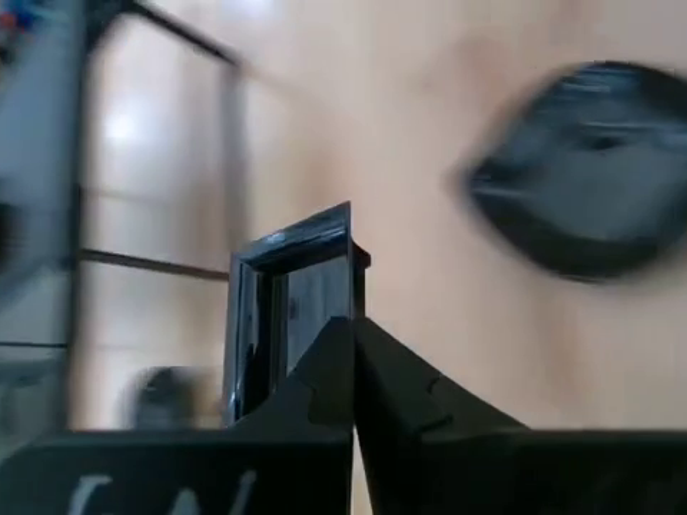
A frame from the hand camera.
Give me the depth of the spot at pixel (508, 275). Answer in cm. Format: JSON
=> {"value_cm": 22.4}
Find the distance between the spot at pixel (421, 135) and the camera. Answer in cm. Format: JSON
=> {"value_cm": 26.8}
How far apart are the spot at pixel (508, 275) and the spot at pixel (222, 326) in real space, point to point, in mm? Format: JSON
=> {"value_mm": 218}
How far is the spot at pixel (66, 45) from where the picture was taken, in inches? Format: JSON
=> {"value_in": 11.1}
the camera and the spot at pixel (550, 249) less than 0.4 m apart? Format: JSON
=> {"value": true}
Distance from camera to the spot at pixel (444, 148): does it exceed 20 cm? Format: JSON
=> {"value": true}
